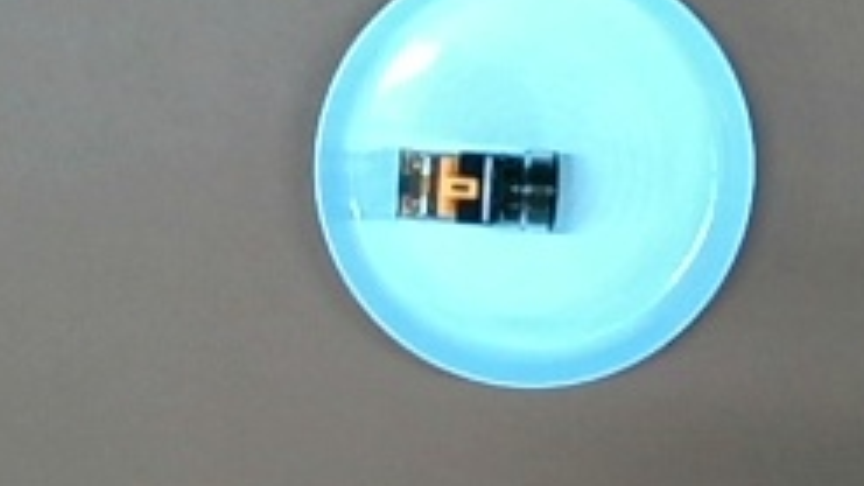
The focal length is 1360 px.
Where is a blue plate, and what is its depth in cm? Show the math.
Pixel: (519, 54)
Edge pixels: (316, 167), (753, 167)
Size in pixels = 753 - 316 = 437 px
True size ~ 18.7 cm
Depth = focal length * true size / size in pixels = 1360 * 18.7 / 437 = 58.2 cm
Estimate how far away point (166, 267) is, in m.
0.605
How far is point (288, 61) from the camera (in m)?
0.591
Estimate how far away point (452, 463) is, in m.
0.611
